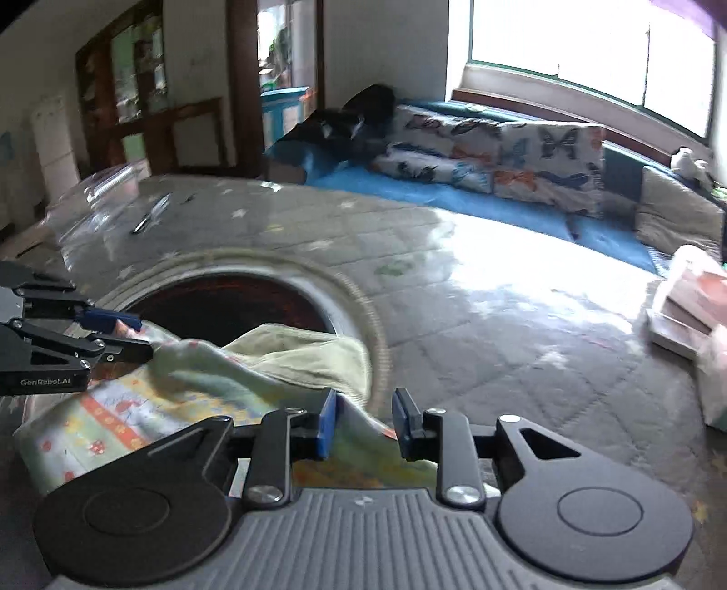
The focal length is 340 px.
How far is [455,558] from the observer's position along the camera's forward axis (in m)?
0.042

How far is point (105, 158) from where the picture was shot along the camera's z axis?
2.964 metres

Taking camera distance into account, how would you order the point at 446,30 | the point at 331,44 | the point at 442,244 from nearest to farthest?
the point at 442,244 → the point at 446,30 → the point at 331,44

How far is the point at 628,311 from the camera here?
0.273 m

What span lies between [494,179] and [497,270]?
4.482ft

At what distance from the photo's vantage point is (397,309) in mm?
270

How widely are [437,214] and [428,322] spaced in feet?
0.690

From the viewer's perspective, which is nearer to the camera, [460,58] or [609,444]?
[609,444]

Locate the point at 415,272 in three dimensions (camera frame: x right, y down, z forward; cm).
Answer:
(4.8, -4.0, 31.1)

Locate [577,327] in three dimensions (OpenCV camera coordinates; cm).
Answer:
(18.7, 1.1, 25.5)

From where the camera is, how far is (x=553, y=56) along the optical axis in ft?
5.224

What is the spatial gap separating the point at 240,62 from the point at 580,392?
9.140 feet

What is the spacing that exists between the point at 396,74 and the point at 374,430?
2.045 meters

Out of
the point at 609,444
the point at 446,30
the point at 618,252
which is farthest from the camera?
the point at 446,30

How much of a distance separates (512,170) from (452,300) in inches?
58.58

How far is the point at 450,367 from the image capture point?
224 millimetres

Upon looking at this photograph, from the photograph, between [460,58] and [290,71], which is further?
[290,71]

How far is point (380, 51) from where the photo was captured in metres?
1.526

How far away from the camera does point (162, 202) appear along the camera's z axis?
1.537 feet

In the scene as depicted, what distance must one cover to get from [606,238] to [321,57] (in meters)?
1.912

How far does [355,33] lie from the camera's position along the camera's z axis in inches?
58.74

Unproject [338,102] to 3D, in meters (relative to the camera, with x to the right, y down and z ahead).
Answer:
(-0.160, -1.341, 1.828)

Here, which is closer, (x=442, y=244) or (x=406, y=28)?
(x=442, y=244)
